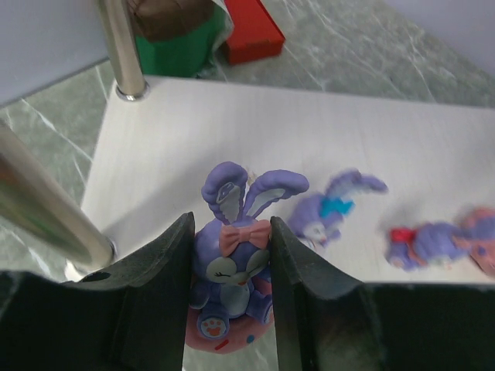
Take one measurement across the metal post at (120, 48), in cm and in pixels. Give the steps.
Real span ≈ 2.2 cm
Edge pixels: (108, 52), (135, 45)
Span in the image = √((135 - 108)² + (52 - 45)²) = 28 px
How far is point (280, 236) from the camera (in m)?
0.11
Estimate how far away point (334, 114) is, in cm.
30.7
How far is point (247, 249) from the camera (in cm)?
12.4
